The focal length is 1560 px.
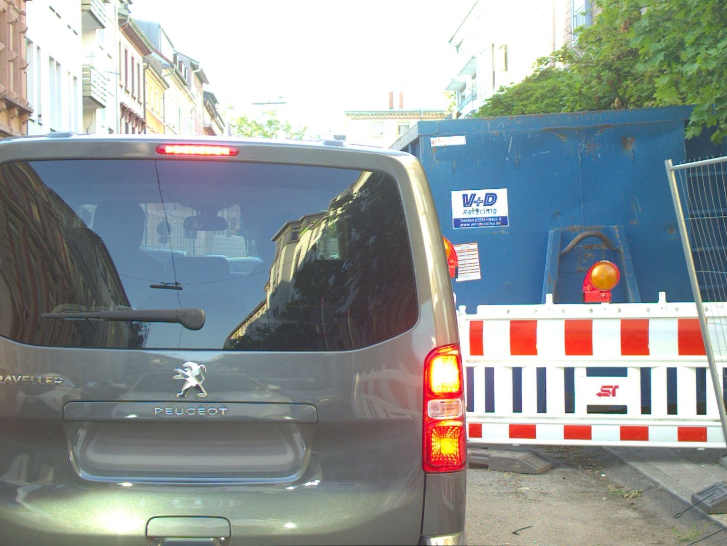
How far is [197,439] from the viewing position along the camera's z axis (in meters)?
4.83

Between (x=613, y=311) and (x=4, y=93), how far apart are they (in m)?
23.9

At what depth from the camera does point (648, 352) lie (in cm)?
1068

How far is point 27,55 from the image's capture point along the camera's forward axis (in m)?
36.2

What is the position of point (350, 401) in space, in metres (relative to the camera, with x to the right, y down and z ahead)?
(-0.04, 0.39, 4.83)

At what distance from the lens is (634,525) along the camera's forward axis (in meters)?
8.96

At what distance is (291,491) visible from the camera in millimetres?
4872

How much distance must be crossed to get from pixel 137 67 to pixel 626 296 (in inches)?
2052

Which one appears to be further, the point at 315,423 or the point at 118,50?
the point at 118,50

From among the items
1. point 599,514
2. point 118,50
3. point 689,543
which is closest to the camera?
point 689,543

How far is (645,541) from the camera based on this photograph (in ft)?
27.7

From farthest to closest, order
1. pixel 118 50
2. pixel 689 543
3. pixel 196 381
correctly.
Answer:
pixel 118 50 > pixel 689 543 > pixel 196 381

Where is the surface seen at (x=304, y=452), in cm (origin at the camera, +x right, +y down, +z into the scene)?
(-18, 55, 483)

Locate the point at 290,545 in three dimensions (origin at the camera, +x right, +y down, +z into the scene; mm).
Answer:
(-224, 830, 4785)

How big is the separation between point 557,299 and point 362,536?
7562 millimetres

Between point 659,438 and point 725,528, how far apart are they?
7.08ft

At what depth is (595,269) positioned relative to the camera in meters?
12.4

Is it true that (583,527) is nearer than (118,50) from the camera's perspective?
Yes

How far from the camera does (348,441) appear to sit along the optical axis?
4816mm

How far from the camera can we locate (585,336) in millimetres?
10846

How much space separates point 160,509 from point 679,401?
27.1 feet

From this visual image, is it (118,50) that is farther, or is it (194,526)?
(118,50)

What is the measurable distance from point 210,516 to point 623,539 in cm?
424
